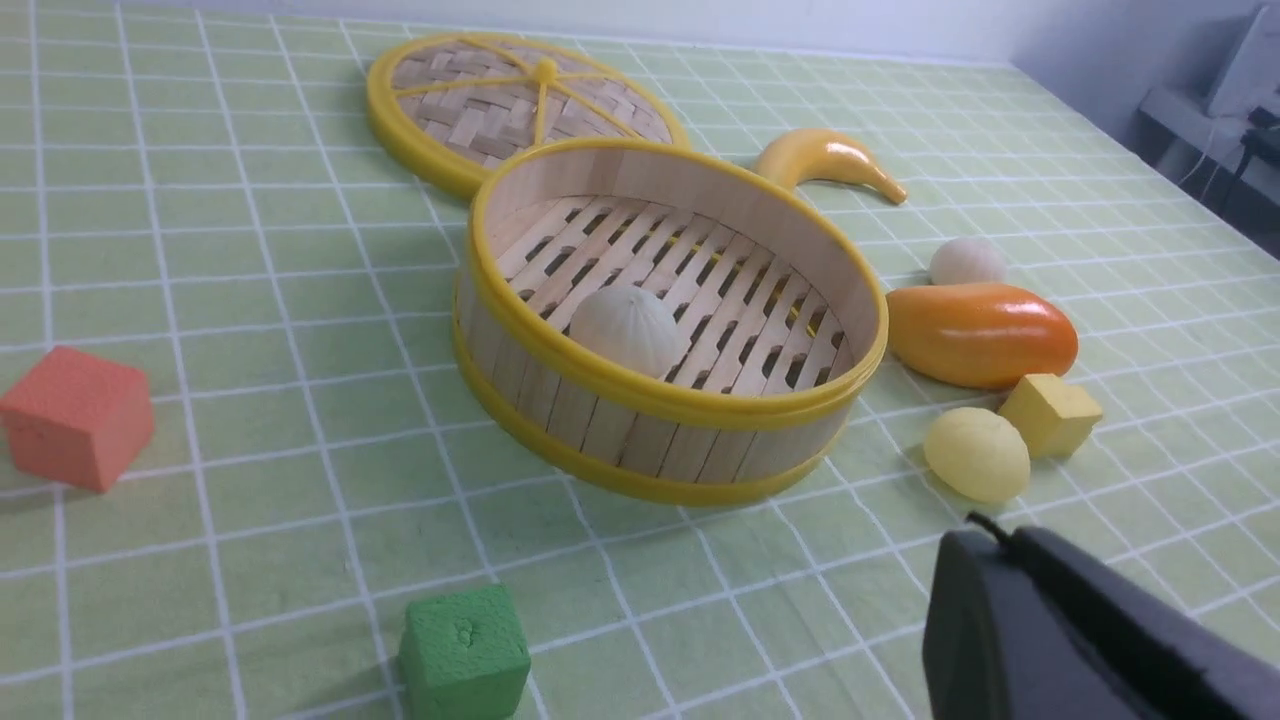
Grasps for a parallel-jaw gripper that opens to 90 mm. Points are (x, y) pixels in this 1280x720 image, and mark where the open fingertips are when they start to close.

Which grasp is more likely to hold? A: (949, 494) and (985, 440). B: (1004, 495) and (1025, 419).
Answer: A

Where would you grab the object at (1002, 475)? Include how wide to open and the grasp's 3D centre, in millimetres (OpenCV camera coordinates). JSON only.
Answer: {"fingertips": [[902, 416], [1043, 509]], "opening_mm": 85, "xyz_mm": [175, 48, 484]}

